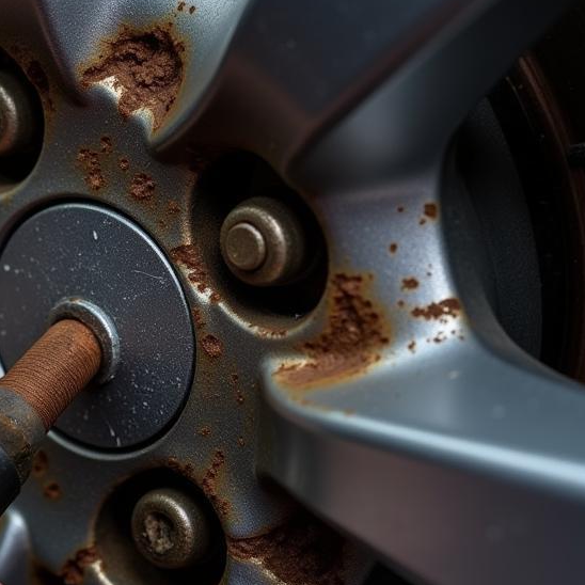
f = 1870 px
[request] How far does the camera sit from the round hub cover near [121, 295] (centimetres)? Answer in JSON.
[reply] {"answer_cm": 46.5}
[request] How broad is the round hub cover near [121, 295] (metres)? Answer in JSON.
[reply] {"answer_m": 0.063}
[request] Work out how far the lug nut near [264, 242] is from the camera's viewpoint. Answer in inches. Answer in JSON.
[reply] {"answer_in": 17.0}
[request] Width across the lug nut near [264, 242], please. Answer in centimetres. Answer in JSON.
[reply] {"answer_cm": 2.1}
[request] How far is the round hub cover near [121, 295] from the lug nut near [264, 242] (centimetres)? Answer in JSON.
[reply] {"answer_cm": 4.8}
